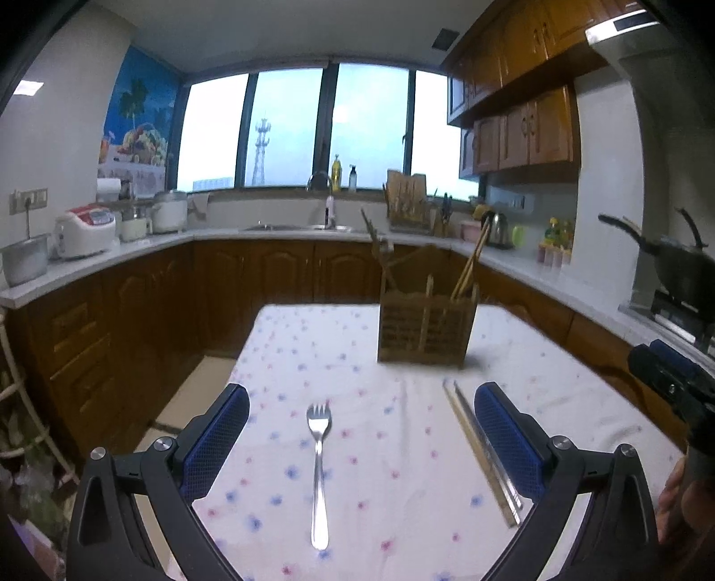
> Tell me the distance between the camera and the point at (489, 459).
24.0 cm.
> What's farther from the viewpoint: the table near (357, 339) or the point at (563, 238)?
The point at (563, 238).
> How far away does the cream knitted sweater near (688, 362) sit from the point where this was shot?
The camera can't see the cream knitted sweater from here.
> Find a wooden utensil holder. Give the pixel, then the depth in cm.
(424, 328), 40.8 cm
> Can the camera see the metal fork right now? True or false?
True.
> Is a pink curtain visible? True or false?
False.
> Give me the depth of the point at (487, 86).
103.8 cm.
